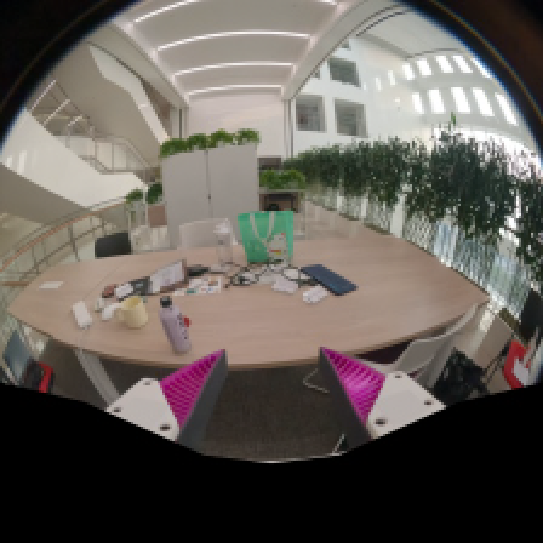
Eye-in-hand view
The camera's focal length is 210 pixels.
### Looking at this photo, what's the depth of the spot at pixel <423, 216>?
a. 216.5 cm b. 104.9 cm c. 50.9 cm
a

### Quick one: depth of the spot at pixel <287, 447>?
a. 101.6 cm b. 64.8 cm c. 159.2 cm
a

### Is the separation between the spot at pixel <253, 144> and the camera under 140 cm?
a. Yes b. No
b

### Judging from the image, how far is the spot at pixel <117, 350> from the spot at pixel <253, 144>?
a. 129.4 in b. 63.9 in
a

